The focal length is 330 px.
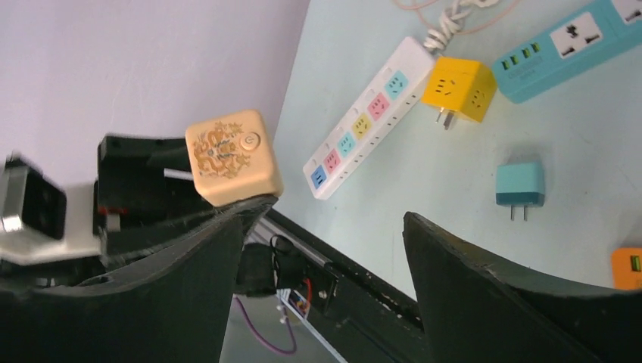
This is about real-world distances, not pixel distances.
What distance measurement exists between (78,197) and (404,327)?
405 mm

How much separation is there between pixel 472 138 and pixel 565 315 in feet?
1.303

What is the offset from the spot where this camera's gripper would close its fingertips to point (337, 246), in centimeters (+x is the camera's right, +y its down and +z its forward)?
(2.4, 9.6, 42.5)

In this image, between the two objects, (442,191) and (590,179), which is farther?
(442,191)

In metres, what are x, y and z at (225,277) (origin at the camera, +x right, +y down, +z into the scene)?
(-0.037, 0.035, 0.122)

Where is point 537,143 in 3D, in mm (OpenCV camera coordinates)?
(233, -43, 353)

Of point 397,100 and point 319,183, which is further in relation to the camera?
point 319,183

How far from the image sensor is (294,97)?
751mm

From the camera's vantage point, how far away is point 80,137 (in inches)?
24.84

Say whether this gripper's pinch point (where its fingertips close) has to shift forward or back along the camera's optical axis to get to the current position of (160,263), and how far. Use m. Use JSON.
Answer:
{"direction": "back", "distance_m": 0.061}

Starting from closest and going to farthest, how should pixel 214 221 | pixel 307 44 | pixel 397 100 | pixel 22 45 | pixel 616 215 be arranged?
1. pixel 214 221
2. pixel 616 215
3. pixel 397 100
4. pixel 22 45
5. pixel 307 44

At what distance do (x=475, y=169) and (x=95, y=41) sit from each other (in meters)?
0.699

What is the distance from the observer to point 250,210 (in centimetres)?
24.5

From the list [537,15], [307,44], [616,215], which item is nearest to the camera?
[616,215]

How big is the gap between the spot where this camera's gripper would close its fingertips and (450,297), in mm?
68

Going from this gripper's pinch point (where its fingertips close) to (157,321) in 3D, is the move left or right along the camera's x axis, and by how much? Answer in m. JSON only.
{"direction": "left", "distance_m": 0.037}

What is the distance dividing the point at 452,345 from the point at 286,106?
28.66 inches

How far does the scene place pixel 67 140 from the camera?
61.9 cm

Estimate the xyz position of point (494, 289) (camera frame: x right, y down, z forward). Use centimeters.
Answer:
(3.8, 2.4, 7.1)

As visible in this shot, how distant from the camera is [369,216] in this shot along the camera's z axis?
1.723 ft

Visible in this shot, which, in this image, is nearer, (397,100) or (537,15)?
(537,15)

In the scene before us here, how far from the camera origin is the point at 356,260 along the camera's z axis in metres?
0.535

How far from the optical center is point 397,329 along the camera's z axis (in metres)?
0.453

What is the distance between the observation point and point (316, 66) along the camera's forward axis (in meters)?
0.699

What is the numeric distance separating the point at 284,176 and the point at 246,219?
49.1 centimetres

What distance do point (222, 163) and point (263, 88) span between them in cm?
65.1

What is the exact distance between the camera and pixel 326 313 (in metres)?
0.561
